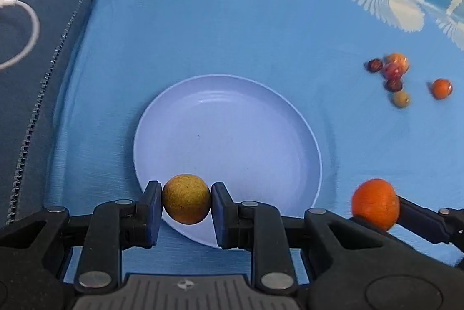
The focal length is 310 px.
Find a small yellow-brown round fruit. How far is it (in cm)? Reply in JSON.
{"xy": [186, 195], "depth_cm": 13.1}
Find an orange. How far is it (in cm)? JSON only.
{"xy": [376, 203], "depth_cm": 16.1}
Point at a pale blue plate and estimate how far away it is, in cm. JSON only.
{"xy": [228, 129], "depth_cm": 34.3}
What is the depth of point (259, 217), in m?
0.094
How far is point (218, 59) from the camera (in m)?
0.414
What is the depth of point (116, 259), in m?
0.069
